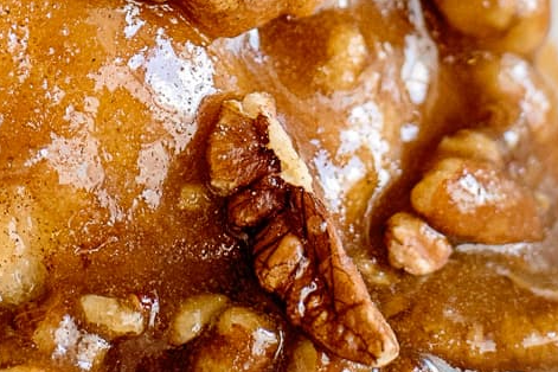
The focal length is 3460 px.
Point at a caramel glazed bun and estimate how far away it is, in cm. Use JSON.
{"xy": [173, 61], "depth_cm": 38.2}
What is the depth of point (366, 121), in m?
0.394
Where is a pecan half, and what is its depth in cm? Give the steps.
Location: (293, 233)
Edges: (220, 108), (366, 363)
Apparent size = sqrt((366 - 220)**2 + (363 - 108)**2) = 294 px
Actual size ~ 3.2 cm
Distance from the camera = focal length * actual size / apparent size = 3460 * 3.2 / 294 = 37.7 cm
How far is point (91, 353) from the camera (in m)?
0.377
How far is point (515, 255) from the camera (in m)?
0.397
